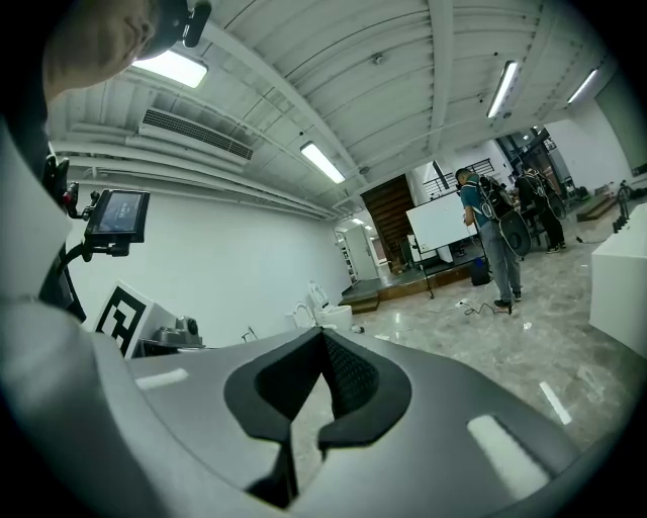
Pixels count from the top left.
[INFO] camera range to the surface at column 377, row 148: 92 inches
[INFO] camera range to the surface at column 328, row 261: 157 inches
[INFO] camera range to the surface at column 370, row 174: 126 inches
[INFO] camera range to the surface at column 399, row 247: 193 inches
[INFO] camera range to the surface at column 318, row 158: 71 inches
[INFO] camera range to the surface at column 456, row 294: 79 inches
